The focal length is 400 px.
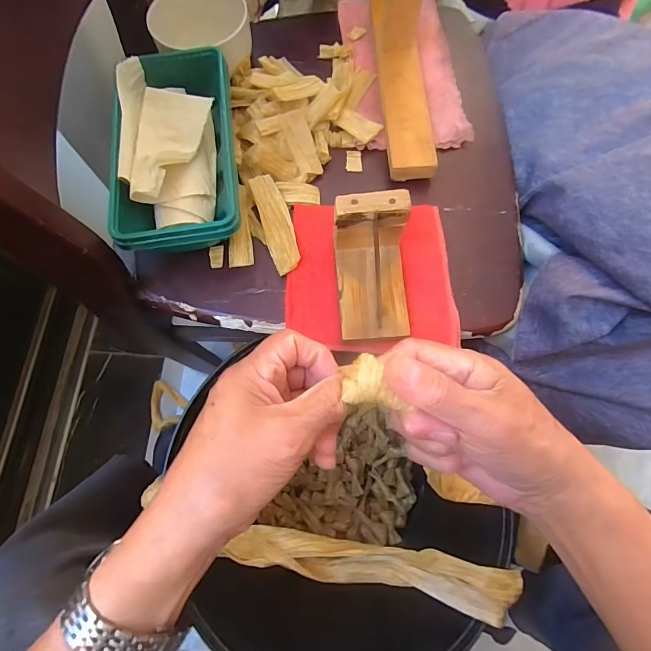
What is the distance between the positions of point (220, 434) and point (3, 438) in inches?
27.17

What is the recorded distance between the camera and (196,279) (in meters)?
0.393

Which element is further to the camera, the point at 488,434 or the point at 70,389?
the point at 70,389

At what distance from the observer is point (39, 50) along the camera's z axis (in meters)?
0.306

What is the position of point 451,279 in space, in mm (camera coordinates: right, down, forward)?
(121, -44, 384)

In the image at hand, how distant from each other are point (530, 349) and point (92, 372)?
0.774m

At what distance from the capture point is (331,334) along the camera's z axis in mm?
366

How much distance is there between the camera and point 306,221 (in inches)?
15.68

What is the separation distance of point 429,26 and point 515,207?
10.35 inches

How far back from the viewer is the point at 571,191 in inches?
13.80

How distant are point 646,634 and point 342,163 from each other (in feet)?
1.387

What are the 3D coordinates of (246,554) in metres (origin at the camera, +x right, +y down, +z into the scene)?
(-0.070, 0.199, 0.354)

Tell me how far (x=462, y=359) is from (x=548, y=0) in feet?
2.119

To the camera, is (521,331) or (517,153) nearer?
(521,331)

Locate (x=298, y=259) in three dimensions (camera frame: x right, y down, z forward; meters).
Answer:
(-0.026, -0.064, 0.381)

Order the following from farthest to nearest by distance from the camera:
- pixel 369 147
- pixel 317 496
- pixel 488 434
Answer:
pixel 317 496
pixel 369 147
pixel 488 434

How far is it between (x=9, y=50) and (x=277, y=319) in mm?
291

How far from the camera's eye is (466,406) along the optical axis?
21.4cm

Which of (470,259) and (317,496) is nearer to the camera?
(470,259)

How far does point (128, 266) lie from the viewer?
404 mm

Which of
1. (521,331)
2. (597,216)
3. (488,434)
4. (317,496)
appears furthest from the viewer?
(317,496)

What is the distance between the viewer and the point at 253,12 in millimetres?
581

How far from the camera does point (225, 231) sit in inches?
13.64
